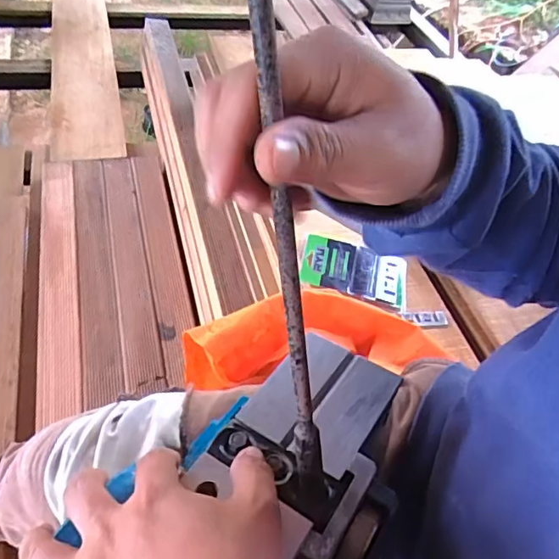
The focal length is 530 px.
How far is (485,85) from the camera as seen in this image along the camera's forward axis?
4.833 ft

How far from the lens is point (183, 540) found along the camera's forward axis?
0.228 m

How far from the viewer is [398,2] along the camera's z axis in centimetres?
226.2

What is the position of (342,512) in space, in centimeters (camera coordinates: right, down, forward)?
(3.4, 12.5, 28.9)

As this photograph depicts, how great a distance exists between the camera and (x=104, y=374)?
3.003 ft

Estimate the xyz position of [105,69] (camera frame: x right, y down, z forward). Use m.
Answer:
(-0.578, -0.696, 1.722)

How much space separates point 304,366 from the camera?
25.3 cm

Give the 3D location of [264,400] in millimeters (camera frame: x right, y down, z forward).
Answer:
(-10, 78, 344)

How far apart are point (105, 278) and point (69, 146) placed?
1.846 ft

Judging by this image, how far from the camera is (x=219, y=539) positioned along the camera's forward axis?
0.228 m

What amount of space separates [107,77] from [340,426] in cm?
169.2

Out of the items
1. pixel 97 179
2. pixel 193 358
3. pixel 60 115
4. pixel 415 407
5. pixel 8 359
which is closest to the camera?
pixel 415 407

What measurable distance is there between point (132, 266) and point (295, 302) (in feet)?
3.023

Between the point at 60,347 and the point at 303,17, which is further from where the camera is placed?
the point at 303,17

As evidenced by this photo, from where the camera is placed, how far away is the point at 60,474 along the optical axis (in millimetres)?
384

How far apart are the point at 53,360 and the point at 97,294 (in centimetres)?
15.8

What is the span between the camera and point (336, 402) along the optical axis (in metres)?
0.342

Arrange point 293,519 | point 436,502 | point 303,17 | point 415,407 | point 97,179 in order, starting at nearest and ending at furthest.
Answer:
point 293,519 < point 436,502 < point 415,407 < point 97,179 < point 303,17

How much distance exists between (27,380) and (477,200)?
868 mm

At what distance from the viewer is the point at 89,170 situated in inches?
50.71

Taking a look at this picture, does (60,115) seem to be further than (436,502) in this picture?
Yes

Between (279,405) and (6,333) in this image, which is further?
(6,333)

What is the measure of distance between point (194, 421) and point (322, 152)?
28.2 centimetres
